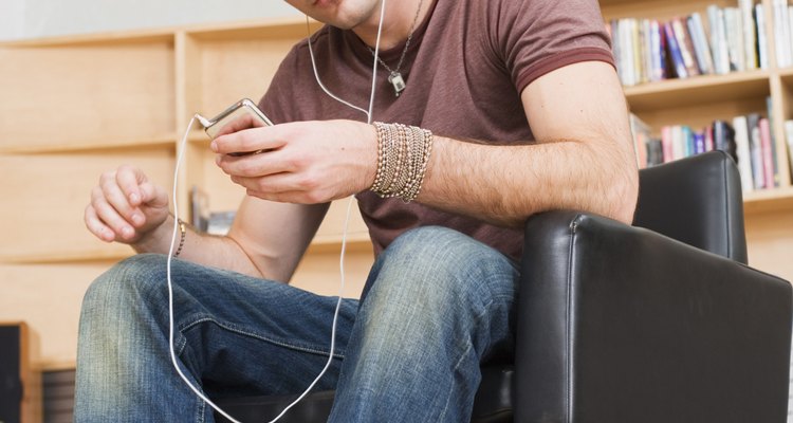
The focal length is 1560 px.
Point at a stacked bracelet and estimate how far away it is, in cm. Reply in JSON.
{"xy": [401, 160], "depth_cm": 191.8}
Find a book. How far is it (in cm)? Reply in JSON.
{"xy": [743, 152], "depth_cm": 386.8}
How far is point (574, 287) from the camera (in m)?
1.851
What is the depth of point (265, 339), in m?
2.150
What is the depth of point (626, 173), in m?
2.023
